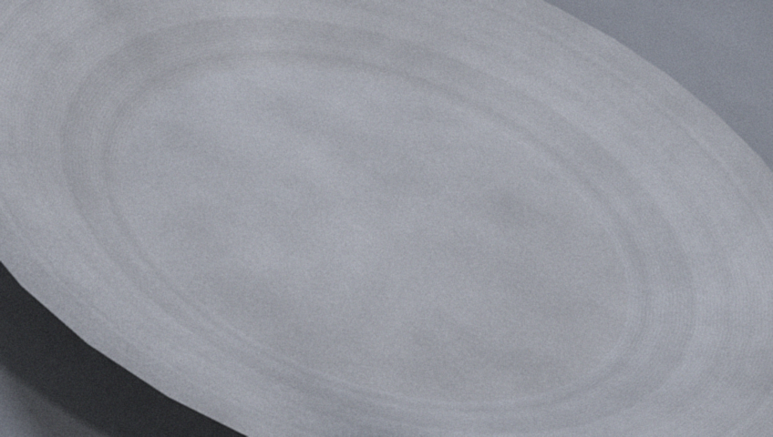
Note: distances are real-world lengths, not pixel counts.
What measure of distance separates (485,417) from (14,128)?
0.12m

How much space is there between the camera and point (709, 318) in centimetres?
43.2

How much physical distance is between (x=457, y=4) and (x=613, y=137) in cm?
5.9

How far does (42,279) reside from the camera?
0.35 meters

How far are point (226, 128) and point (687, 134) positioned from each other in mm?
124

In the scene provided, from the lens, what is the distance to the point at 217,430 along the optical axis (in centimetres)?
36.6

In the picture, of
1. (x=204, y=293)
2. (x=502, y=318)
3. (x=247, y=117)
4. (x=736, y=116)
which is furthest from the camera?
(x=736, y=116)

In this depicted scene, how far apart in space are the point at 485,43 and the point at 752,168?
8.0 centimetres

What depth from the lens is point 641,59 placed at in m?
0.50

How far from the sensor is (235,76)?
465 mm

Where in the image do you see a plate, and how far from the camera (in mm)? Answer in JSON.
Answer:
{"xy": [387, 218], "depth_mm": 436}

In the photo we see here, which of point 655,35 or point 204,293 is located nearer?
point 204,293

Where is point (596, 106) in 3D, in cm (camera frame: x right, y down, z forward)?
(5.6, -3.0, 49.2)

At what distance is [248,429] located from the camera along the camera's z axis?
0.34m

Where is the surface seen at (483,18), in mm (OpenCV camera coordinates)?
(26, -54, 506)

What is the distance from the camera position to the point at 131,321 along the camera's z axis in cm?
36.1

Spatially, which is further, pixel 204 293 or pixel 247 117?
pixel 247 117

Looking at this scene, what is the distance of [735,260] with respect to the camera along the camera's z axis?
17.72 inches
